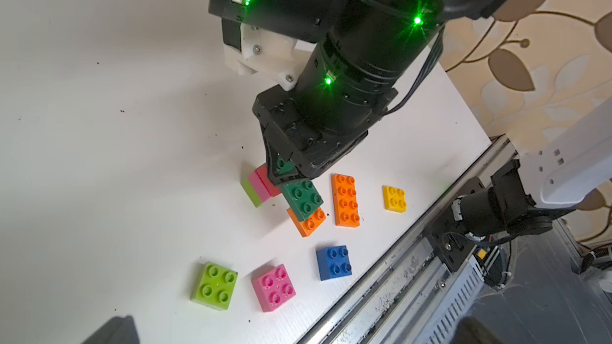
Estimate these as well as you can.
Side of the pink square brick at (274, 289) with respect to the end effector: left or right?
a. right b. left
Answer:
b. left
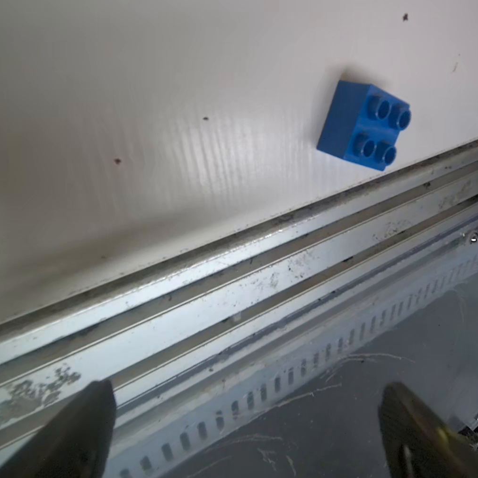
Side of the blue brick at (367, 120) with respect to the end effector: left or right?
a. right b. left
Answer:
a. right
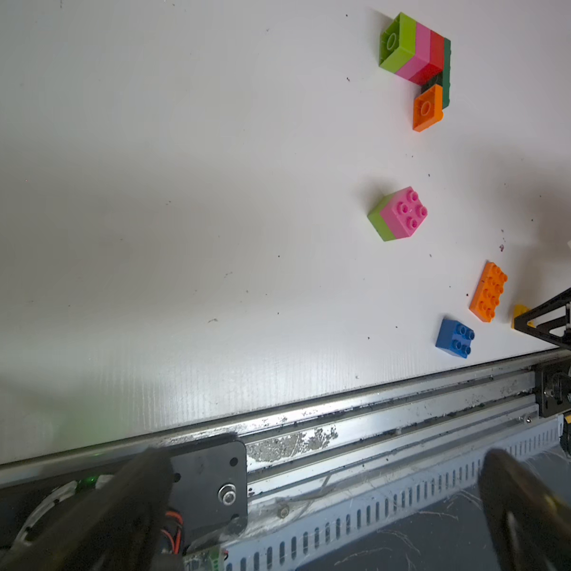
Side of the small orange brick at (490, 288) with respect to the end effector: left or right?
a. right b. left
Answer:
a. right
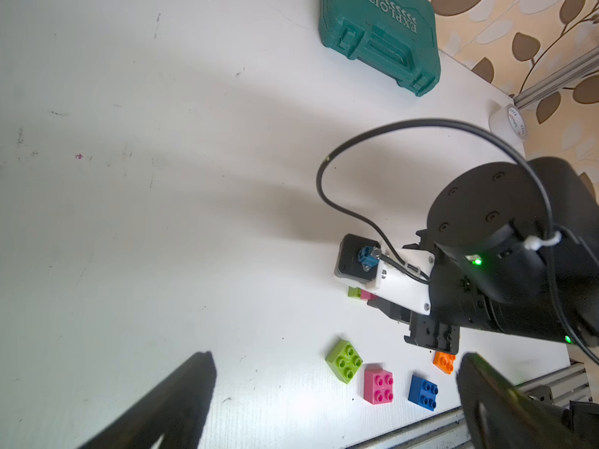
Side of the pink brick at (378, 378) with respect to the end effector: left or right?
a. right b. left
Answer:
a. right
